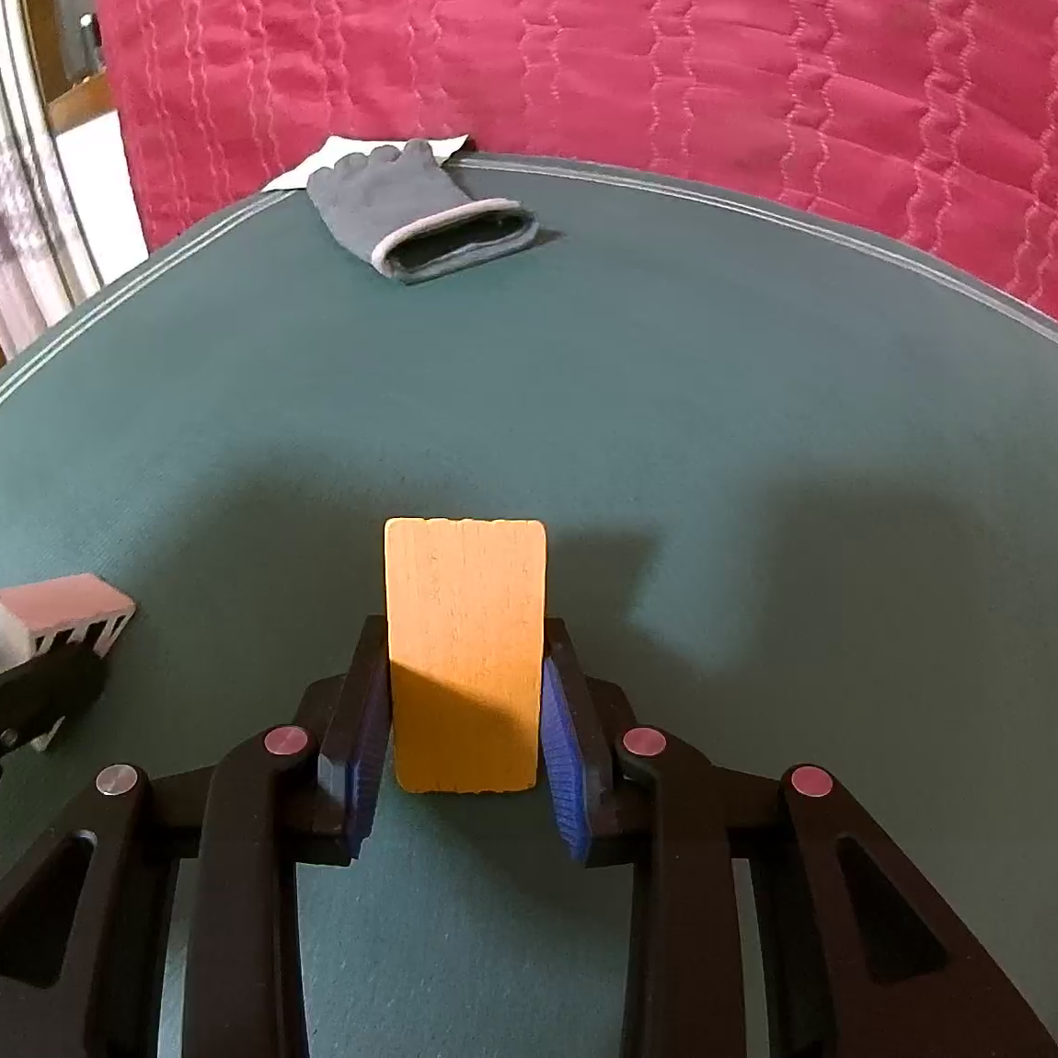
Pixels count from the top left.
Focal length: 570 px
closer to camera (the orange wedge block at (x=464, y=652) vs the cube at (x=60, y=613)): the orange wedge block
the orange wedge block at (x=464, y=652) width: 2.9 cm
